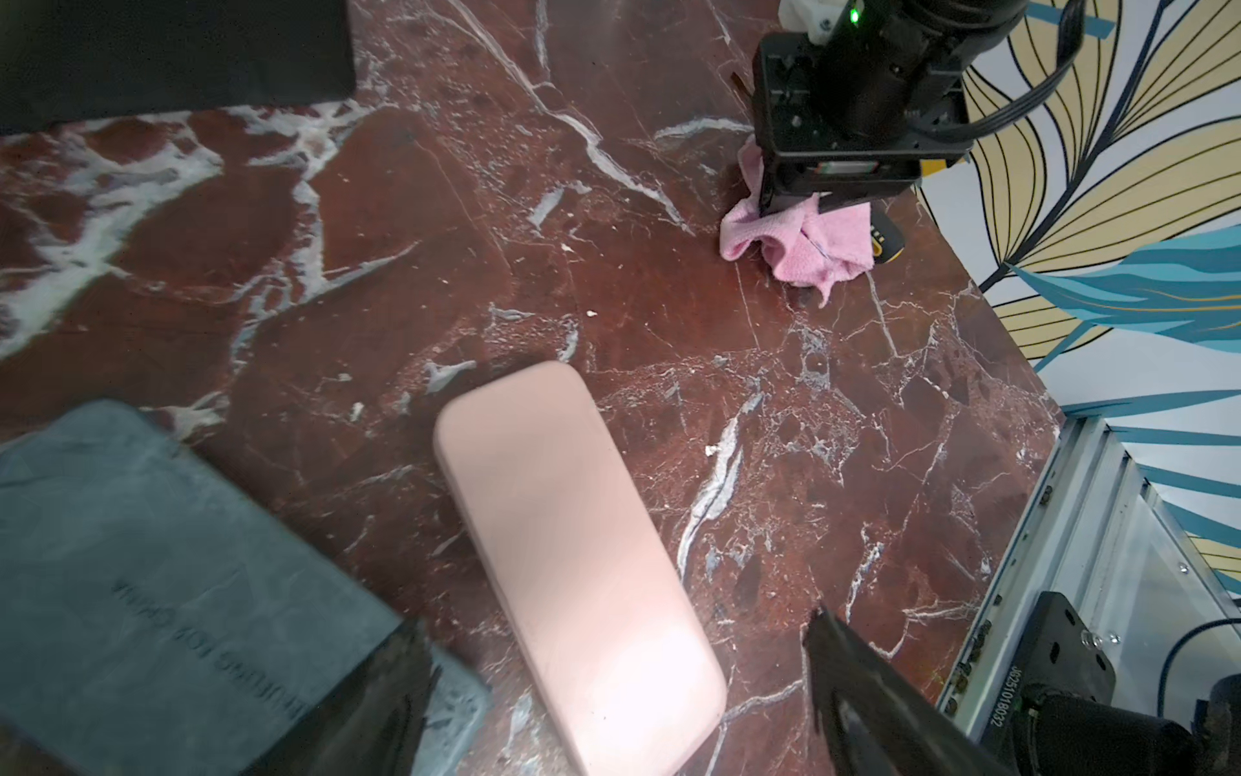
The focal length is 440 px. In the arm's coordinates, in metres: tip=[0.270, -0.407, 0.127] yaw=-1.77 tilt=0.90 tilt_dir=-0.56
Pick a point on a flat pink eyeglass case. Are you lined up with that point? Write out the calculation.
Flat pink eyeglass case: at (571, 537)
Going straight down, the gripper lands at: (531, 598)
Gap right in the picture ≈ 0.015 m
Gap up in the picture ≈ 0.021 m
Picture right, in the arm's axes = (cos(yaw), sin(yaw)) = (cos(-1.77), sin(-1.77)) = (-0.198, -0.980)
Picture up, in the arm's axes = (-sin(yaw), cos(yaw)) = (0.980, -0.198)
Move = gap right × picture right + gap up × picture up = 0.015 × (-0.198, -0.980) + 0.021 × (0.980, -0.198) = (0.018, -0.019) m
New position = tip + move = (0.270, -0.407) + (0.018, -0.019) = (0.288, -0.426) m
Distance to move = √(0.018² + (-0.019)²) = 0.026 m
Lined up (within 0.02 m)? 0.026 ≥ 0.02, so no
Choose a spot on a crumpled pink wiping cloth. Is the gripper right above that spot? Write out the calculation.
Crumpled pink wiping cloth: at (805, 251)
Going straight down, the gripper lands at: (531, 598)
Gap right in the picture ≈ 0.173 m
Gap up in the picture ≈ 0.194 m
Picture right, in the arm's axes = (cos(yaw), sin(yaw)) = (cos(-1.77), sin(-1.77)) = (-0.198, -0.980)
Picture up, in the arm's axes = (-sin(yaw), cos(yaw)) = (0.980, -0.198)
Move = gap right × picture right + gap up × picture up = 0.173 × (-0.198, -0.980) + 0.194 × (0.980, -0.198) = (0.156, -0.208) m
New position = tip + move = (0.270, -0.407) + (0.156, -0.208) = (0.426, -0.615) m
Distance to move = √(0.156² + (-0.208)²) = 0.260 m
Lined up (within 0.02 m)? 0.260 ≥ 0.02, so no
